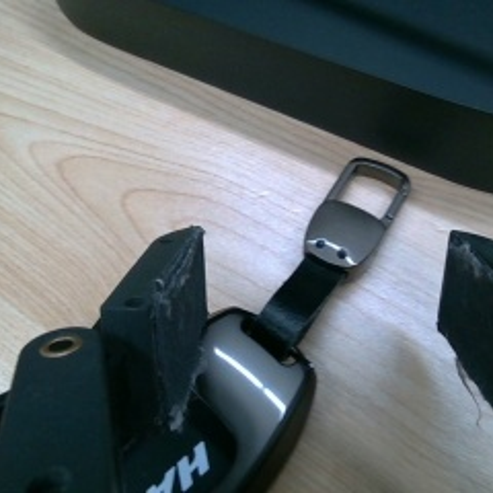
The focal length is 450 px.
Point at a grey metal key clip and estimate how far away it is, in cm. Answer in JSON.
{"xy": [346, 231], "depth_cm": 12.7}
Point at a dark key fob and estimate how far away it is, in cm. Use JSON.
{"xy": [229, 448], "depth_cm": 8.1}
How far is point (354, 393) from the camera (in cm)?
11.2
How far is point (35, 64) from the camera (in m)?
0.179
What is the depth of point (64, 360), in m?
0.061
